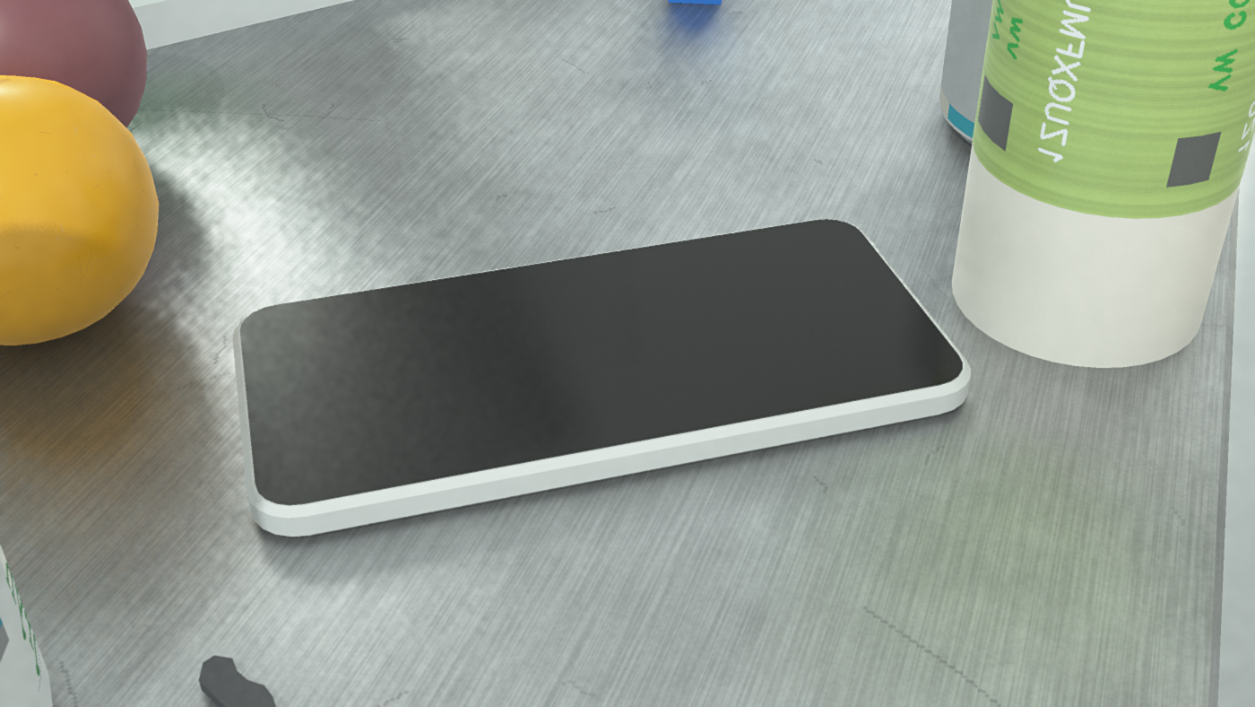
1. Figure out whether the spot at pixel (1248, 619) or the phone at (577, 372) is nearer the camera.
The phone at (577, 372) is the nearer one.
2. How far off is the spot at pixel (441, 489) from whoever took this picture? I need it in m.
Estimated at 0.286 m.
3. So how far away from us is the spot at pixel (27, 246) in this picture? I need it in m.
About 0.306 m from the camera.
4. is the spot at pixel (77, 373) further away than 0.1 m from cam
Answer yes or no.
yes
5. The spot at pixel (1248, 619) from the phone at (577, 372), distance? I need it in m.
~0.495 m
